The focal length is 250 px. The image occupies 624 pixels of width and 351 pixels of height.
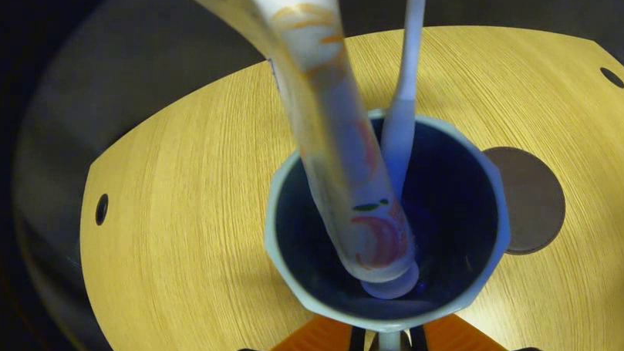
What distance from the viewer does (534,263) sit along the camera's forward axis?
0.380 ft

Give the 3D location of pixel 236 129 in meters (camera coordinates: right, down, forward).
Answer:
(-0.083, -0.056, 0.254)

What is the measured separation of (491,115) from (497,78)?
0.225 feet

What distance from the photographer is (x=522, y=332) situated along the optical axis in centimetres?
9.5

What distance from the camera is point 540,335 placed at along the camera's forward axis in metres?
0.09

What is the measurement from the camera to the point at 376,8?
23.9 cm

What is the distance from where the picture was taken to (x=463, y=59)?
8.54 inches

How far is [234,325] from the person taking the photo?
17.1 cm

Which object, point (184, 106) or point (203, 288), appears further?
point (184, 106)

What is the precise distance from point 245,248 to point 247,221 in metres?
0.03

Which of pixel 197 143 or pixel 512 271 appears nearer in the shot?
pixel 512 271

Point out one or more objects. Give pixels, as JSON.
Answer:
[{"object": "white printed toothpaste tube", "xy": [318, 88]}, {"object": "light wood-grain desktop", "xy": [180, 218]}, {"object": "light blue toothbrush", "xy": [408, 56]}, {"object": "dark brown round coaster", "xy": [534, 199]}]

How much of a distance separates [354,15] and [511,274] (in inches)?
13.93

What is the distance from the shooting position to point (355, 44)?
10.82 inches

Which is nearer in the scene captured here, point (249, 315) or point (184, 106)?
point (249, 315)

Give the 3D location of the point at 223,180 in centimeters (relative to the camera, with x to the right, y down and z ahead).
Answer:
(-8.6, 0.4, 22.8)

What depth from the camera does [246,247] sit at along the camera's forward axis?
19.4 cm

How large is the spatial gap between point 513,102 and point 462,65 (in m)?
0.07
